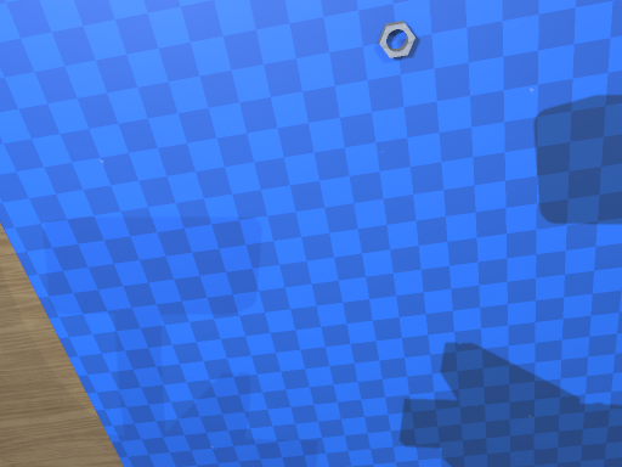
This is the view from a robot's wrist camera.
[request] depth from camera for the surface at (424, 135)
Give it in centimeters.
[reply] 19.1
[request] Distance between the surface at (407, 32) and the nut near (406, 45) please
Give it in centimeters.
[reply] 0.4
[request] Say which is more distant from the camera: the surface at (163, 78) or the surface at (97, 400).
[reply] surface at (97, 400)
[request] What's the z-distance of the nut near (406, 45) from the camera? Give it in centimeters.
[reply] 17.2
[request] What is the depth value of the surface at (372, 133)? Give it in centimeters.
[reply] 19.1
